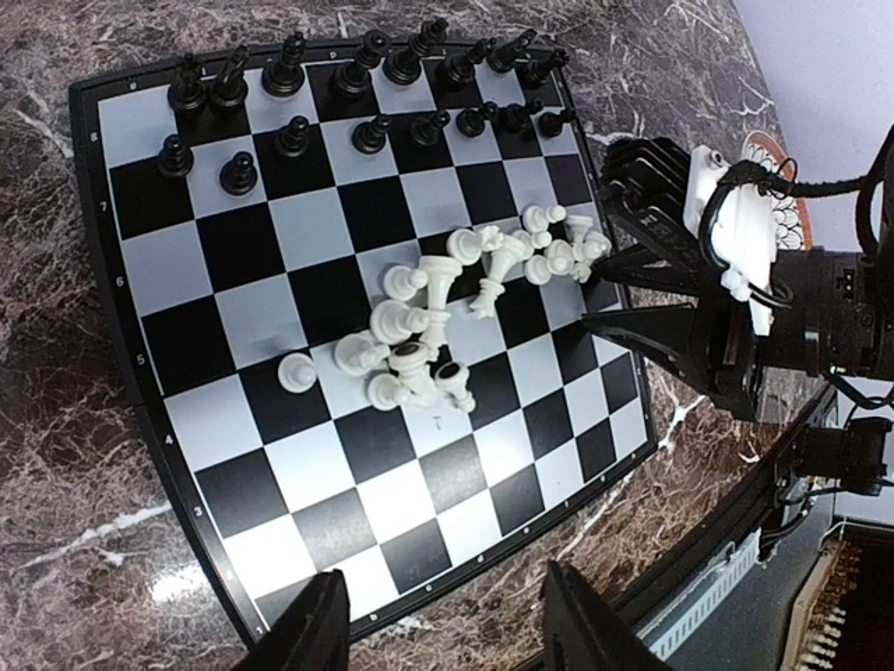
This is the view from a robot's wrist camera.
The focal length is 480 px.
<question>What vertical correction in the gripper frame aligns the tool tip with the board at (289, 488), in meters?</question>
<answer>0.048 m down</answer>
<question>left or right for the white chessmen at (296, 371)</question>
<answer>left</answer>
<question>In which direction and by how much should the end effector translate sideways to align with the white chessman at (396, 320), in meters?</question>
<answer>0.019 m to the left</answer>
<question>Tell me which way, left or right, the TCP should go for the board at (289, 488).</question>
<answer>left</answer>
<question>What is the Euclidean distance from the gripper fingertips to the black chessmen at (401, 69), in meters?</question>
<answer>approximately 0.217 m</answer>
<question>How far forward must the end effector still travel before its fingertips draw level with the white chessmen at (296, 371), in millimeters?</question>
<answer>approximately 93 mm</answer>
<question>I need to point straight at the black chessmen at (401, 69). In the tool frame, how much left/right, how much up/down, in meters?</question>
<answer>0.020 m to the left and 0.121 m up</answer>
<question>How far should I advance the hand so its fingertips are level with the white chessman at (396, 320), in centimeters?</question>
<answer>approximately 11.6 cm</answer>
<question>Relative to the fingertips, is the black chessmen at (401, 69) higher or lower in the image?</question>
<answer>higher</answer>
